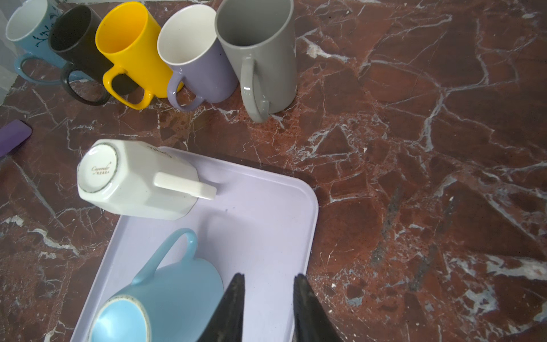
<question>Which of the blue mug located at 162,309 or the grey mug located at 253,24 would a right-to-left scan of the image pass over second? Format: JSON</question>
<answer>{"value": "the blue mug"}</answer>
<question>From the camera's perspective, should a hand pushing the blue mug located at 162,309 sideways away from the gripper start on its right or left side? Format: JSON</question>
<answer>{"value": "right"}</answer>
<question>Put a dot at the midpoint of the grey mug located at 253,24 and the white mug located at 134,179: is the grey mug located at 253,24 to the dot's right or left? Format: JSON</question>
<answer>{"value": "right"}</answer>
